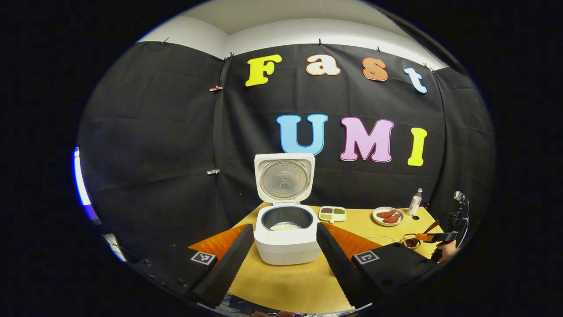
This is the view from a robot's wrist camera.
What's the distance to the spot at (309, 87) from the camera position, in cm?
78.1 centimetres
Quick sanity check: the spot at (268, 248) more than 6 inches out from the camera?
yes
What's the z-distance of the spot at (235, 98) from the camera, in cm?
91.3 centimetres
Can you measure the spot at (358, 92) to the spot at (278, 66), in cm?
59.2 centimetres
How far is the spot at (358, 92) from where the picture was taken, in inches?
26.8 inches
